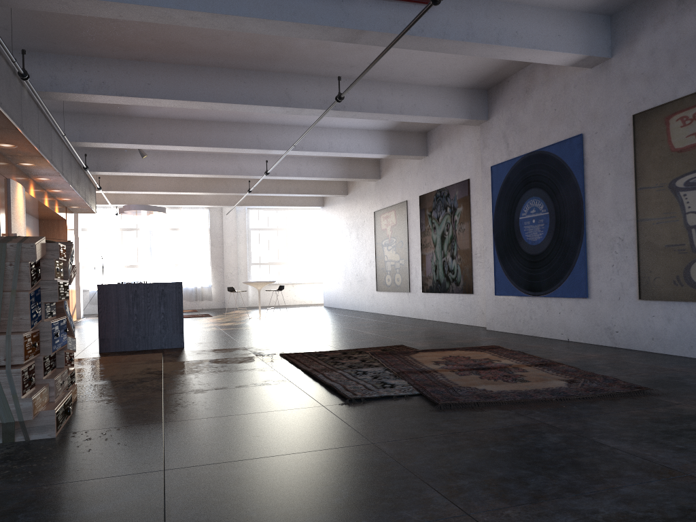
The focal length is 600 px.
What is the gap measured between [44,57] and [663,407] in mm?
8123

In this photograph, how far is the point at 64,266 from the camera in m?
4.56

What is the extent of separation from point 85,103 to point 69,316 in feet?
20.9

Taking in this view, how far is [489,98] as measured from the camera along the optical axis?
9883mm

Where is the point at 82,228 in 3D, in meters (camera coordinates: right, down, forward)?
(-10.13, -1.58, 20.94)

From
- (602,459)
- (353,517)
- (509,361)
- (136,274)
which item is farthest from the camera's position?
(136,274)

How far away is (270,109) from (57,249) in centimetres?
522

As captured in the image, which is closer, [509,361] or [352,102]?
[509,361]

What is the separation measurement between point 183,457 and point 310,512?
111 centimetres

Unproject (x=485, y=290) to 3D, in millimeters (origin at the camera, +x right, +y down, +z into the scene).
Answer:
(1889, 277, 10150)

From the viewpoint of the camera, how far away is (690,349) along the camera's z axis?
245 inches

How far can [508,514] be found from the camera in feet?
7.57

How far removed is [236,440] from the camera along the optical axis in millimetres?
3505

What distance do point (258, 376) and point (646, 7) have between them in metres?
5.78

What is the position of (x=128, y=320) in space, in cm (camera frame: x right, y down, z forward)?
(-349, 66, 858)

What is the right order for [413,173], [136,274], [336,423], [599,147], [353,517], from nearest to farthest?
[353,517], [336,423], [599,147], [413,173], [136,274]

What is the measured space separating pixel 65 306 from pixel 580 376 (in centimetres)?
425

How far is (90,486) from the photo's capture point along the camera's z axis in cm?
277

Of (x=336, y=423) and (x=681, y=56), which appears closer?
(x=336, y=423)

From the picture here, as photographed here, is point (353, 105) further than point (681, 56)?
Yes

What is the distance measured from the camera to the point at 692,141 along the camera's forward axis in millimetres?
6129

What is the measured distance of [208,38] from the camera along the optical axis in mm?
7477

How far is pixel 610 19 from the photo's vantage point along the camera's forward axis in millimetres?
7206
